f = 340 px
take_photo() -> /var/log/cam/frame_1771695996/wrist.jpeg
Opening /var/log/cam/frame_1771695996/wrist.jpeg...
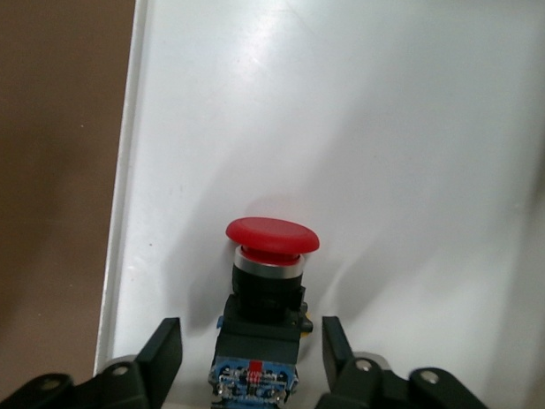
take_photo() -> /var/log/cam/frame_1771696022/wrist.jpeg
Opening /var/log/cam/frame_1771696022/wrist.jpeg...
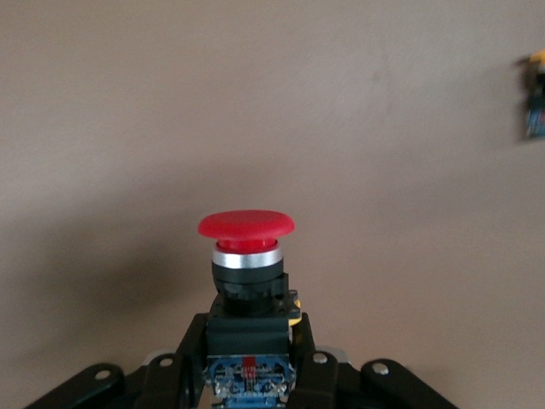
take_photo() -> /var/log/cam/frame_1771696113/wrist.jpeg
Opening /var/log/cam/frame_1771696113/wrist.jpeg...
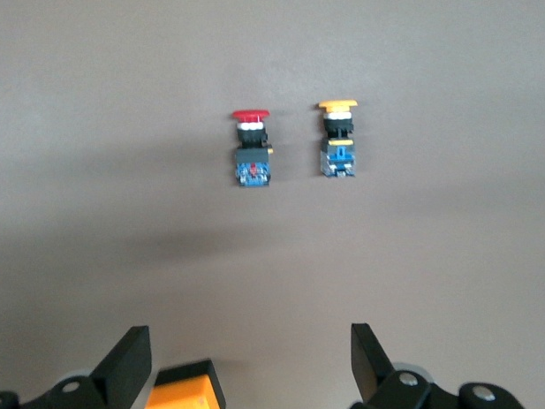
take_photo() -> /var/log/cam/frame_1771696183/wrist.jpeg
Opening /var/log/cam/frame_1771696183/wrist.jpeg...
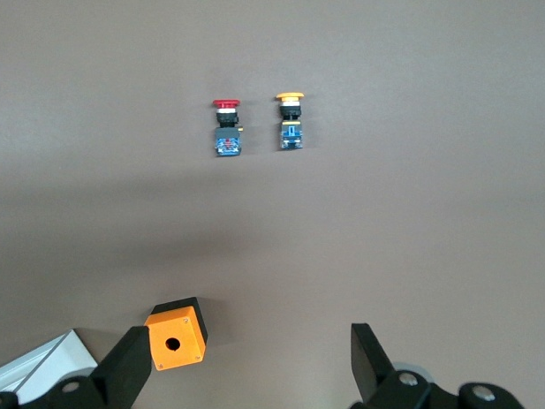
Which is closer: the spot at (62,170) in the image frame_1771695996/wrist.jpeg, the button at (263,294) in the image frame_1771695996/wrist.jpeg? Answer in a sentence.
The button at (263,294) in the image frame_1771695996/wrist.jpeg is closest.
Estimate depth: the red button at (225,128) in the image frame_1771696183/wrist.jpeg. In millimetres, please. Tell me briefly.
Roughly 479 mm.
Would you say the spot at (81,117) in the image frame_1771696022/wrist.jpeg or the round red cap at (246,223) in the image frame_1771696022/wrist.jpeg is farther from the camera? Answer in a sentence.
It's the spot at (81,117) in the image frame_1771696022/wrist.jpeg.
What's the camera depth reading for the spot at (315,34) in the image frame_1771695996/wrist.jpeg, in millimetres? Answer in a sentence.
It's about 153 mm away.
